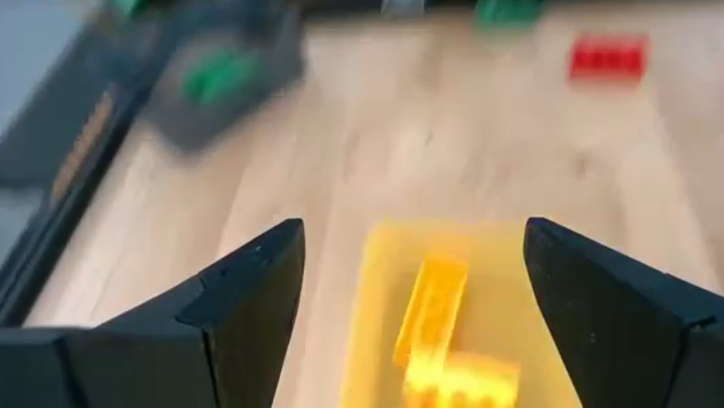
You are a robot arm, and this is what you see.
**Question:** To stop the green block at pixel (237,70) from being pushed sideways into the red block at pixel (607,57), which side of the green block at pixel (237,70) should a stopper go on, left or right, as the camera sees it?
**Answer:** right

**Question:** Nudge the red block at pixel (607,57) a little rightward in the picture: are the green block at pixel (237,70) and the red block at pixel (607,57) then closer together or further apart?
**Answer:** further apart

